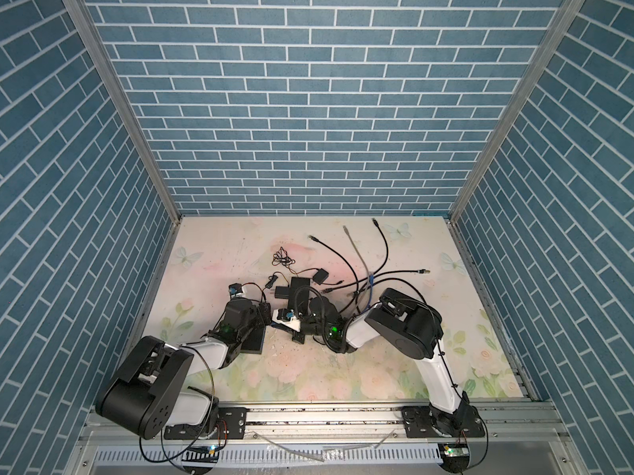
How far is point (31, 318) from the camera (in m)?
0.60
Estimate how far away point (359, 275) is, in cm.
105.5
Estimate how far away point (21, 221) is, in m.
0.58
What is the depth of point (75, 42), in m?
0.74
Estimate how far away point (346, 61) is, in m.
0.82
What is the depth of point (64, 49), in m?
0.69
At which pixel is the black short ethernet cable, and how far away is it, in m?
(312, 238), 1.161 m
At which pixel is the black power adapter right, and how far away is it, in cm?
(321, 274), 104.0 cm
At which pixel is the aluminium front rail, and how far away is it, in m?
(243, 424), 0.746 m
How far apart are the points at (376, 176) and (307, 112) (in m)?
0.37
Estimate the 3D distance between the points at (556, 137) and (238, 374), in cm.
107.9
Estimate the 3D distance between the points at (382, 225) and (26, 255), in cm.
109.8
